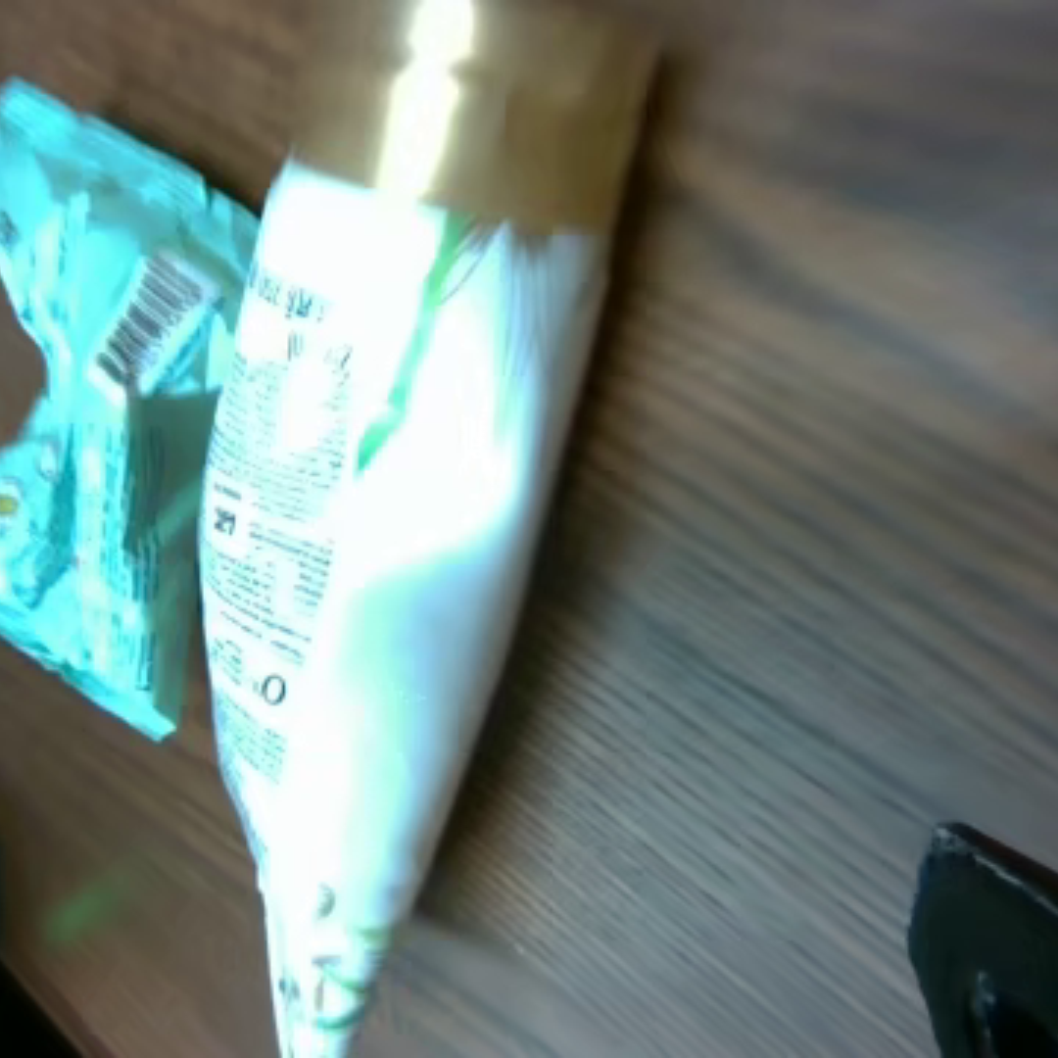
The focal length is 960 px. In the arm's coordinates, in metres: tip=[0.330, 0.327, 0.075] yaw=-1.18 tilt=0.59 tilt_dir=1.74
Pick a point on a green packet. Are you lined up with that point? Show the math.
Green packet: pixel (51, 545)
Going straight down, the gripper lands at: (719, 612)
Error right in the picture ≈ -0.144 m
Error up in the picture ≈ -0.008 m (measured parallel to the ground, though from here the point appears above the landing spot)
Picture right, in the arm's axes = (cos(yaw), sin(yaw)) = (cos(-1.18), sin(-1.18)) = (0.381, -0.925)
Picture up, in the arm's axes = (-sin(yaw), cos(yaw)) = (0.925, 0.381)
Move = error right × picture right + error up × picture up = -0.144 × (0.381, -0.925) + (-0.008) × (0.925, 0.381) = (-0.062, 0.130) m
Target = tip + move = (0.330, 0.327) + (-0.062, 0.130) = (0.268, 0.457) m
Distance to move = √((-0.062)² + 0.130²) = 0.144 m
Lined up (within 0.02 m)? 0.144 ≥ 0.02, so no
